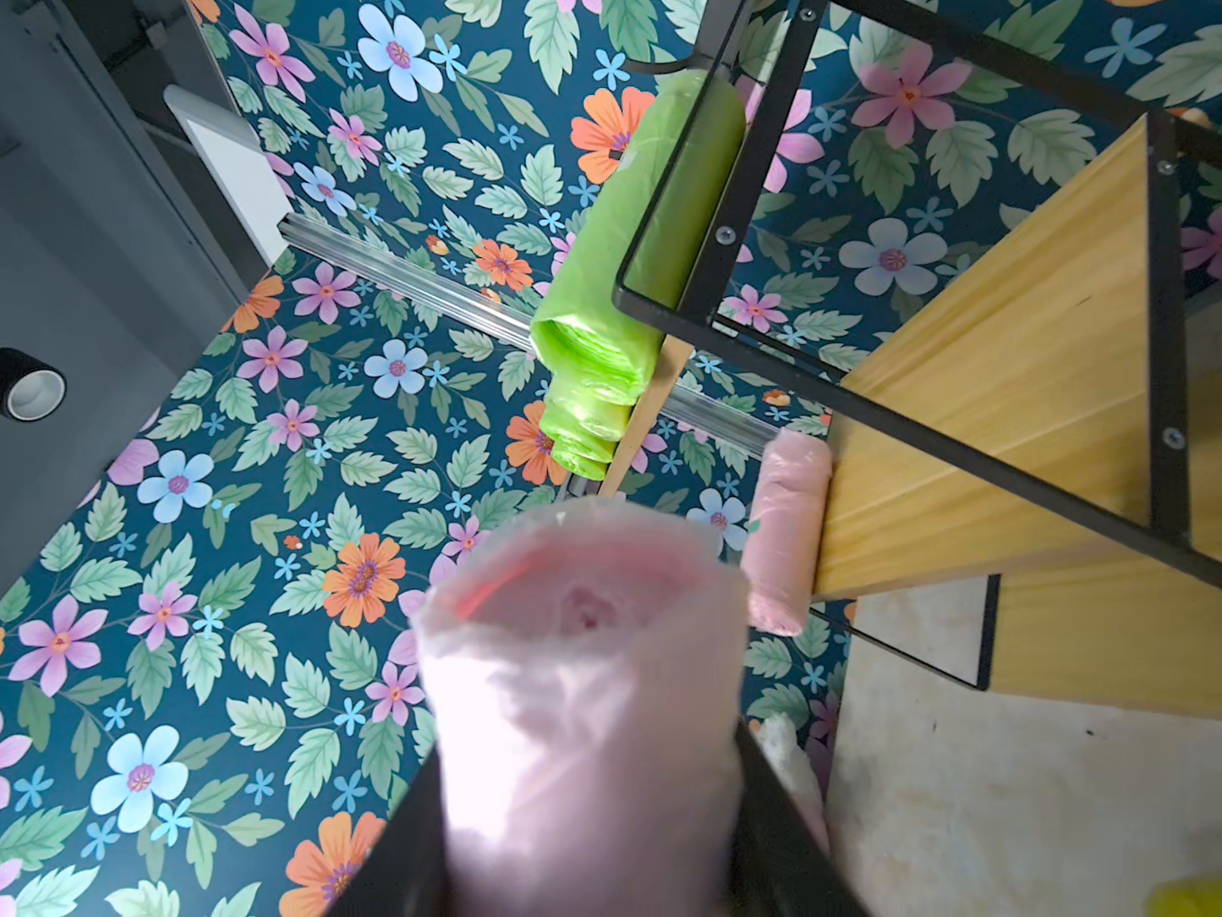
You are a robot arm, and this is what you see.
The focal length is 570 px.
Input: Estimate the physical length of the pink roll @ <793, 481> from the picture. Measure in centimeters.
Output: 14.8 centimeters
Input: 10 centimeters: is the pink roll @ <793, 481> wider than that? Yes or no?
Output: no
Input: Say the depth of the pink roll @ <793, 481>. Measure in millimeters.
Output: 440 millimeters
